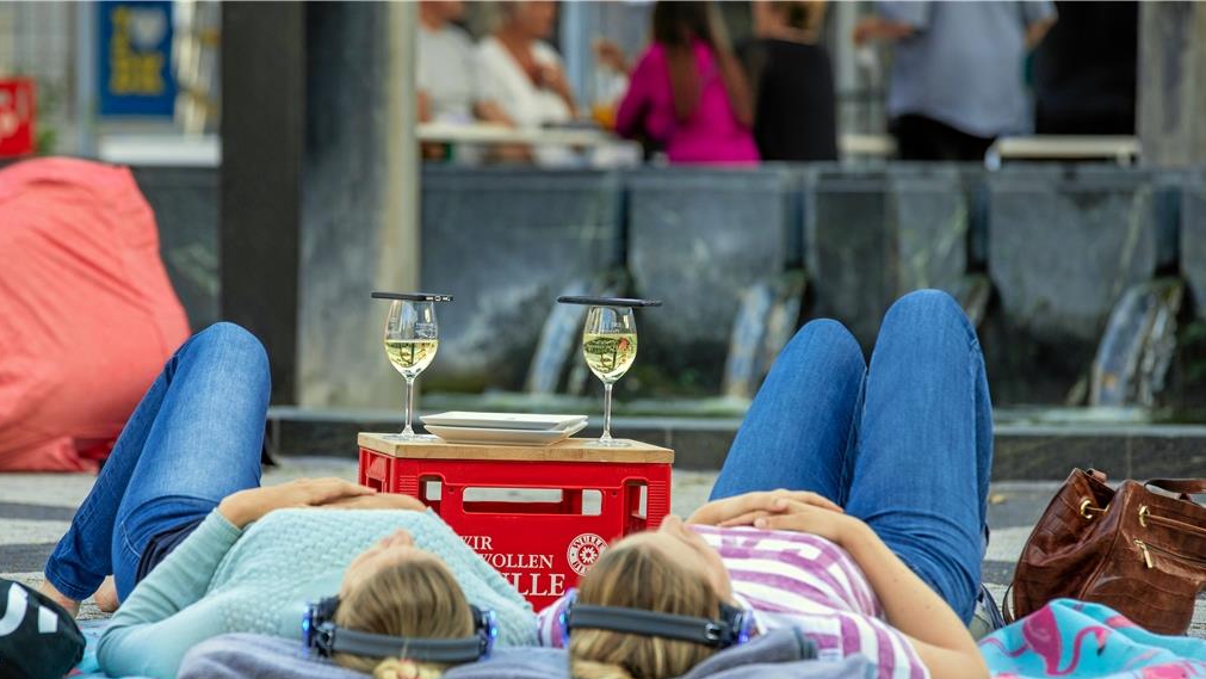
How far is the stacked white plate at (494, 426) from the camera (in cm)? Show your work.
Edge pixels: (422, 424), (584, 428)
Physical span: about 37.0 cm
Span in pixels = sqrt((584 - 422)^2 + (428 - 424)^2) = 162 px
Focal length: about 4620 px
Depth = focal length * physical span / span in pixels = 4620 * 37.0 / 162 = 1055.2 cm
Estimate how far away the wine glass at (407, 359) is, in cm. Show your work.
Edge pixels: (407, 293), (401, 437)
Physical span: about 34.2 cm
Span in pixels = sqrt((407 - 401)^2 + (437 - 293)^2) = 144 px
Depth = focal length * physical span / span in pixels = 4620 * 34.2 / 144 = 1097.2 cm
